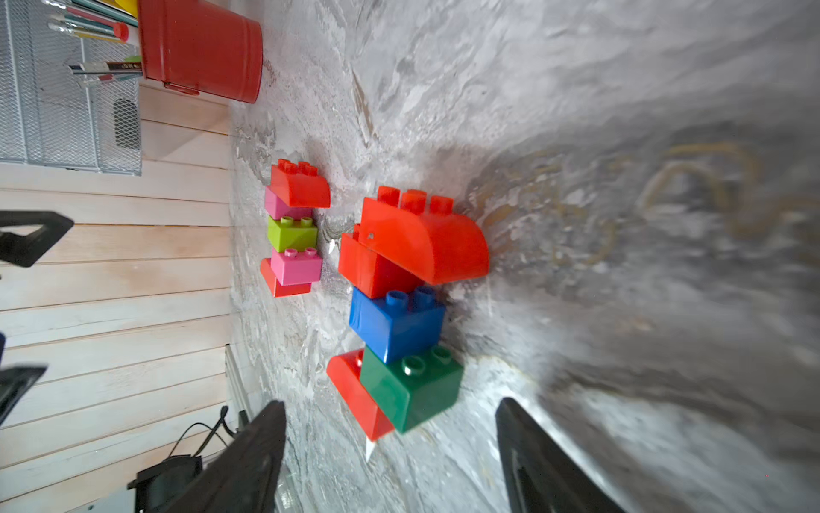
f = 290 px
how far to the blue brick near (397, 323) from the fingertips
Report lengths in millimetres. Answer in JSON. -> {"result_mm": 31}
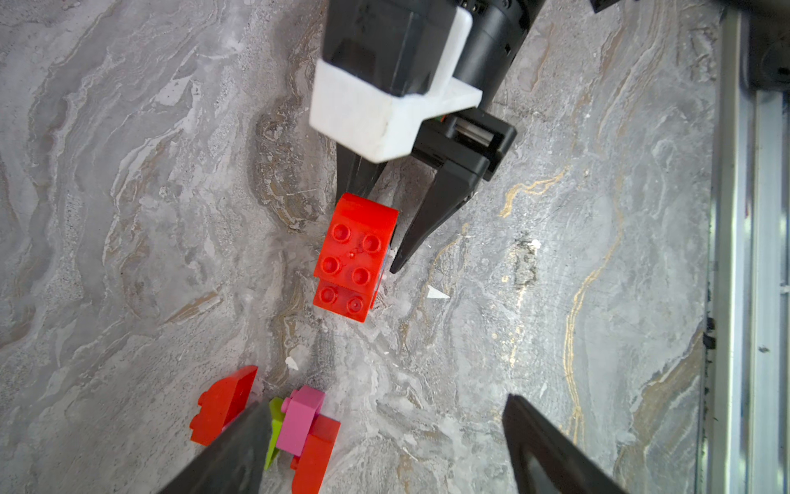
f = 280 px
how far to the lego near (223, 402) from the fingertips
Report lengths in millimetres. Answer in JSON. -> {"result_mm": 163}
